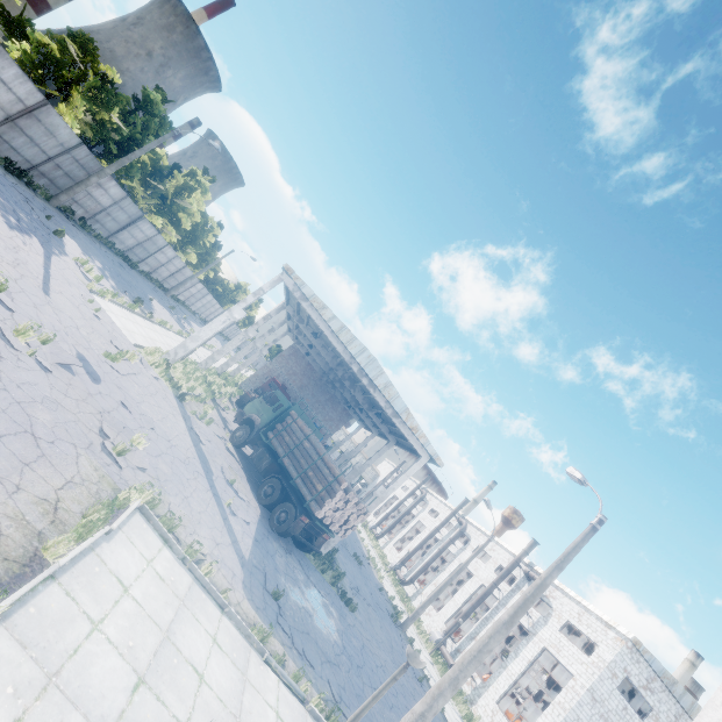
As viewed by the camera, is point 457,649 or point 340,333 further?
point 457,649

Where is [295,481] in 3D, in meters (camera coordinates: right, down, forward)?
(-2.88, 5.35, 16.46)

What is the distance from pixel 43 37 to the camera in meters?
18.4

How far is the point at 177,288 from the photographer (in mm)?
40989

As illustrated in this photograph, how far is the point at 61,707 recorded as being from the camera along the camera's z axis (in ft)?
14.0

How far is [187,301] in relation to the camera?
51118 millimetres

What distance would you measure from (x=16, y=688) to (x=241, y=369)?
3630 centimetres

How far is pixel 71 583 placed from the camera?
18.1 feet

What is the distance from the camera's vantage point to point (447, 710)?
805 inches

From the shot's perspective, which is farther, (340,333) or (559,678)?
(559,678)

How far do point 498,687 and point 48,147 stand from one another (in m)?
44.4

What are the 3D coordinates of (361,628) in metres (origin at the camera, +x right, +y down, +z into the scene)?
(-0.01, 12.21, 17.04)

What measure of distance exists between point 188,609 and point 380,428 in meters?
21.3

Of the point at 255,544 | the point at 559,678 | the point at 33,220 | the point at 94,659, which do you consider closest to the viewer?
the point at 94,659

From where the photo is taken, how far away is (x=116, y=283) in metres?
23.0

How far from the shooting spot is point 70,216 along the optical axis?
2428cm

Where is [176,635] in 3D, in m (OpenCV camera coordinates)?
(-3.28, 4.87, 6.62)

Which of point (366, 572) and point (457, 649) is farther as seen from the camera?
point (457, 649)

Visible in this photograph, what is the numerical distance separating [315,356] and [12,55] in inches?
1013

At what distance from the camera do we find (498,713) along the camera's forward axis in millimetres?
25312

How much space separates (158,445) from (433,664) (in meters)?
26.0

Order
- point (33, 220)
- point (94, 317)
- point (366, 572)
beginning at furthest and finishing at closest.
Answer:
1. point (366, 572)
2. point (33, 220)
3. point (94, 317)

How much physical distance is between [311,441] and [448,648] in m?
27.5
